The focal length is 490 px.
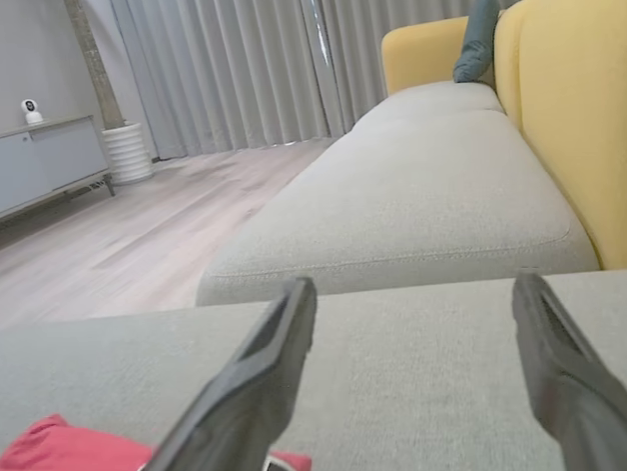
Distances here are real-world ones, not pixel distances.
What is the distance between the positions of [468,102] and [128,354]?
162.3 cm

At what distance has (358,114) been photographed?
391.7 cm

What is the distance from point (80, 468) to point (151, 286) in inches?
58.72

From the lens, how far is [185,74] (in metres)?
4.19

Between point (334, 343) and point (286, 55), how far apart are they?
382.9 centimetres

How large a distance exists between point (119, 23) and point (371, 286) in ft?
13.95

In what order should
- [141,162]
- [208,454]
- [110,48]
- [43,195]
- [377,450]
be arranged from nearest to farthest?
[208,454] → [377,450] → [43,195] → [141,162] → [110,48]

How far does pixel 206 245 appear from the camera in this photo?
6.509 feet

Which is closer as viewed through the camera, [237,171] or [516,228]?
[516,228]

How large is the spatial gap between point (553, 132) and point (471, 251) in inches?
17.89

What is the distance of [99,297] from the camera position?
5.604 feet

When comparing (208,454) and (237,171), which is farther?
(237,171)

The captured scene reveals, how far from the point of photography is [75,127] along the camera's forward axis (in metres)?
3.12

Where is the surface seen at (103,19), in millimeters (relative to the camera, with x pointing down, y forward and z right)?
(-1627, 4076, -1558)

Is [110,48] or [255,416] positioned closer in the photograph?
[255,416]

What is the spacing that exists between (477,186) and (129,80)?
13.395ft

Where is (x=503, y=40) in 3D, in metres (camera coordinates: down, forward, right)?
(-0.763, 1.832, 0.735)

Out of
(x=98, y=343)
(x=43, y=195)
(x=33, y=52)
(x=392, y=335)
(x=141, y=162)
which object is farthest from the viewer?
(x=141, y=162)

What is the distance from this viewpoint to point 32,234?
2.80 meters

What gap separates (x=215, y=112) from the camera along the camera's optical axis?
4.24 meters

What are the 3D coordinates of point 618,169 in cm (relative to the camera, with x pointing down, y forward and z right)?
(-7.8, 52.0, 35.3)

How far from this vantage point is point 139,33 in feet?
13.71

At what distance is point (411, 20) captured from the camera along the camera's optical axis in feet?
11.72
